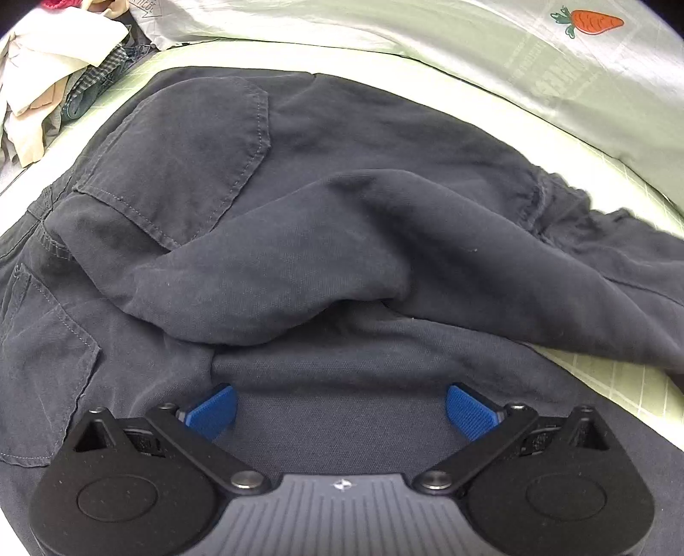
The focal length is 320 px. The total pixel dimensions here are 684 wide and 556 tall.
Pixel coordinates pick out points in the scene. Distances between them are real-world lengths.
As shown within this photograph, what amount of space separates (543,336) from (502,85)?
0.31 meters

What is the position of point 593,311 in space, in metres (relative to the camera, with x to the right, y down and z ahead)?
(0.135, 0.004, 0.127)

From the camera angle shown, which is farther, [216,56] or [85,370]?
[216,56]

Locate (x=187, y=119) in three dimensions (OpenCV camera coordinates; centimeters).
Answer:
(-11.0, -13.5, 18.3)

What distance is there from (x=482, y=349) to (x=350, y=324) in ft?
0.21

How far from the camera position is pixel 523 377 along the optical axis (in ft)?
0.44

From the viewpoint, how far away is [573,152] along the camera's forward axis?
24.6 cm

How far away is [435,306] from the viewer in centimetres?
14.9

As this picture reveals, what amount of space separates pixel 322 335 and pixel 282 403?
0.118 ft

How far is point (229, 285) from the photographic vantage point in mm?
135

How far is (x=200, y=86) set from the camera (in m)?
0.19

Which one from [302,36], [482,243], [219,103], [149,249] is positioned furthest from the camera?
[302,36]

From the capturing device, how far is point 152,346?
0.15 metres

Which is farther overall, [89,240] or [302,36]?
[302,36]

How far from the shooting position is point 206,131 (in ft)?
0.61

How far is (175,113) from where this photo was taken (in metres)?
0.18

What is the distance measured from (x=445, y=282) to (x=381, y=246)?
0.04 meters
